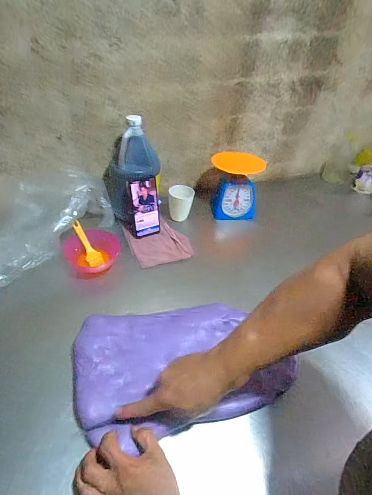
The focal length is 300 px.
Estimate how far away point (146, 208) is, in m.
0.83
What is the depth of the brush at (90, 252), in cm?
77.7
